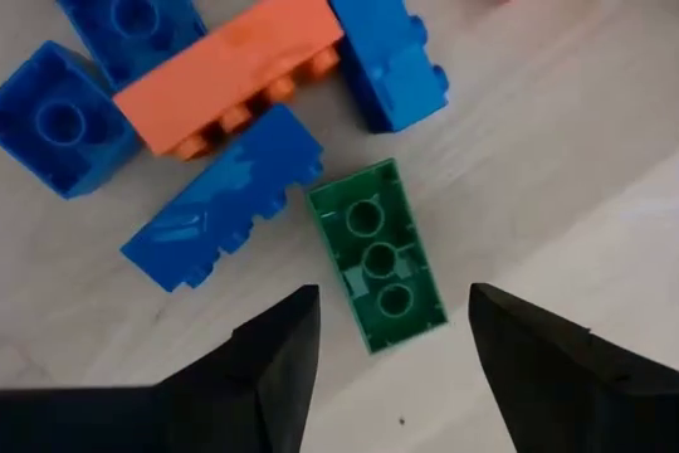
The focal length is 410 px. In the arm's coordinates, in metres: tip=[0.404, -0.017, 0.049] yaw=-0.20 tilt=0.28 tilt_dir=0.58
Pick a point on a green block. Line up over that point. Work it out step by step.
Green block: at (376, 256)
Spot straight below the gripper: (367, 266)
Error right in the picture ≈ 0.003 m
Error up in the picture ≈ 0.004 m
Picture right, in the arm's axes = (cos(yaw), sin(yaw)) = (cos(-0.20), sin(-0.20)) = (0.980, -0.199)
Picture up, in the arm's axes = (-sin(yaw), cos(yaw)) = (0.199, 0.980)
Move = error right × picture right + error up × picture up = 0.003 × (0.980, -0.199) + 0.004 × (0.199, 0.980) = (0.004, 0.003) m
Goal = tip + move = (0.404, -0.017) + (0.004, 0.003) = (0.408, -0.014) m
Distance to move = √(0.004² + 0.003²) = 0.005 m
Lined up already (within 0.02 m)? 0.005 < 0.02, so yes
